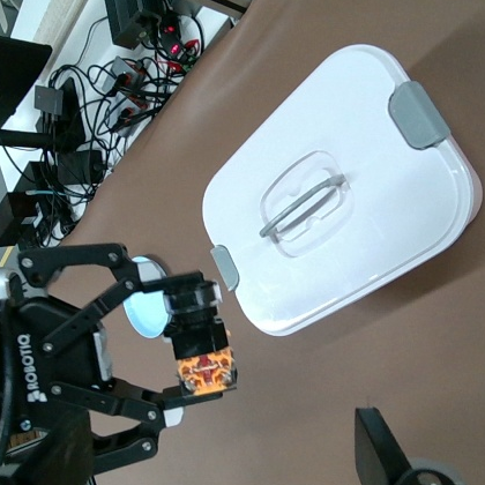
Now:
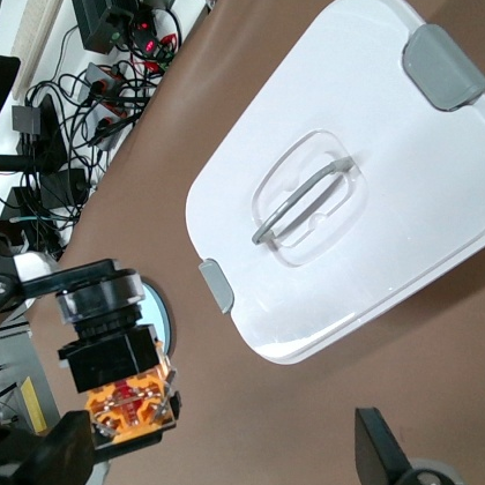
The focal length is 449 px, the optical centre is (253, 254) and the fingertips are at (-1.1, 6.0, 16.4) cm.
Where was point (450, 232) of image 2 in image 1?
[413, 240]
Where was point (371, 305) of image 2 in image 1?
[350, 292]
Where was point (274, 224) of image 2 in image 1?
[278, 222]
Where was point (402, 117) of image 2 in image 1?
[385, 149]
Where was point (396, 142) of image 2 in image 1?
[379, 168]
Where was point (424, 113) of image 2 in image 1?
[401, 149]
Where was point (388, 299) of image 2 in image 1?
[363, 288]
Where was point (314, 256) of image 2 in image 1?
[308, 250]
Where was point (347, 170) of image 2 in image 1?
[339, 184]
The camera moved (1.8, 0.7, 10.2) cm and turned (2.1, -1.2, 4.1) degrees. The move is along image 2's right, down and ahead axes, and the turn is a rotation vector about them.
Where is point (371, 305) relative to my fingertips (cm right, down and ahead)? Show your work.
Match in image 1: (350, 292)
Lens distortion: small
Corrected for the turn = (350, 292) rotated by (-2.1, 1.2, -4.1) degrees = (363, 301)
Shift in x = 363 − 371 = -8 px, too small to triangulate
Depth by eye ≈ 38.0 cm
Right of the camera = (x − centre x) × depth ÷ focal length = (371 − 253) × 38.0 ÷ 449 = 10.0 cm
Down from the camera = (y − centre y) × depth ÷ focal length = (305 − 254) × 38.0 ÷ 449 = 4.3 cm
Offset = (right, down, depth) − fingertips = (10.0, 4.3, 38.0) − (-1.1, 6.0, 16.4) = (11.1, -1.7, 21.6) cm
Between the fingers? no
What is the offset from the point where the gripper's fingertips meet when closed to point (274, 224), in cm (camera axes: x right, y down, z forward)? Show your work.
Match in image 1: (278, 222)
Lens distortion: small
Corrected for the turn = (278, 222) rotated by (-2.1, 1.2, -4.1) degrees = (286, 236)
Shift in x = 286 − 274 = 12 px
Pixels from centre = 286 − 253 = 33 px
Depth = (focal length × move right − pixels from centre × move ahead) ÷ shift = (449 × 1.8 − 33 × 10.2) ÷ 12 = (808.2 − 336.6) ÷ 12 = 471.6 ÷ 12 = 39.3 cm
Right of the camera = (x − centre x) × depth ÷ focal length = (274 − 253) × 39.3 ÷ 449 = 1.8 cm
Down from the camera = (y − centre y) × depth ÷ focal length = (224 − 254) × 39.3 ÷ 449 = -2.6 cm
Offset = (right, down, depth) − fingertips = (1.8, -2.6, 39.3) − (-1.1, 6.0, 16.4) = (2.9, -8.6, 22.9) cm
Between the fingers? no
